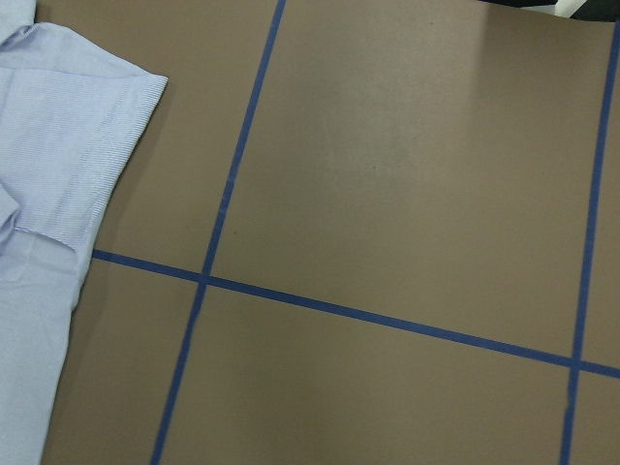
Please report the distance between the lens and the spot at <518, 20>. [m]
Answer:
I'd estimate 0.539 metres.
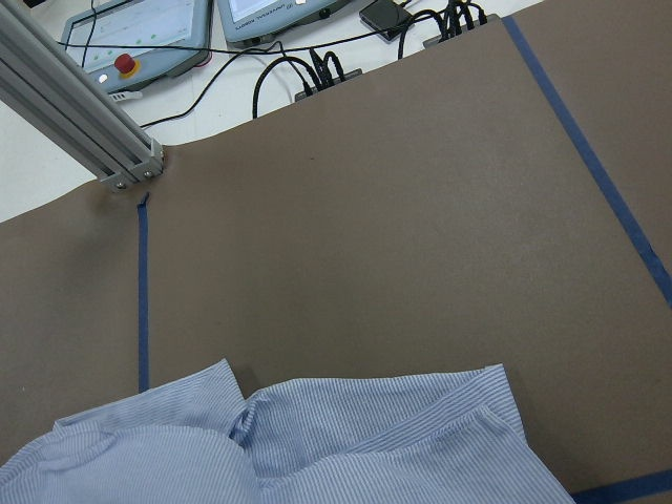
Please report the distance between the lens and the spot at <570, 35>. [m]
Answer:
I'd estimate 0.434 metres.
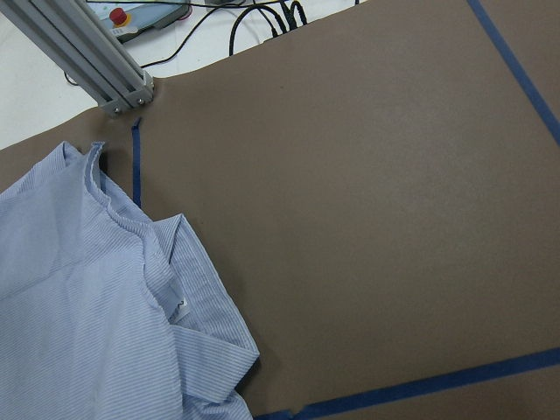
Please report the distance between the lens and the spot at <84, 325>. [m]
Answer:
I'd estimate 0.391 metres.
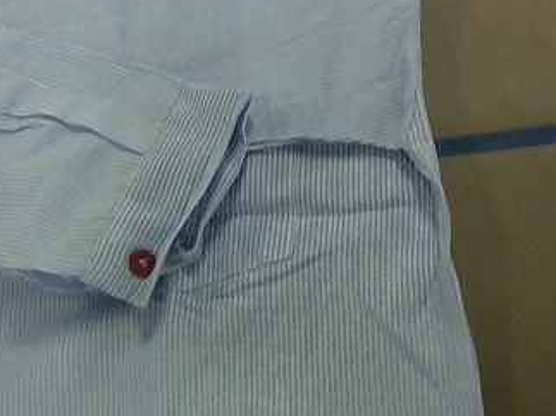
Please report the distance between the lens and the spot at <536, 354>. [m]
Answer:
I'd estimate 0.339 metres.
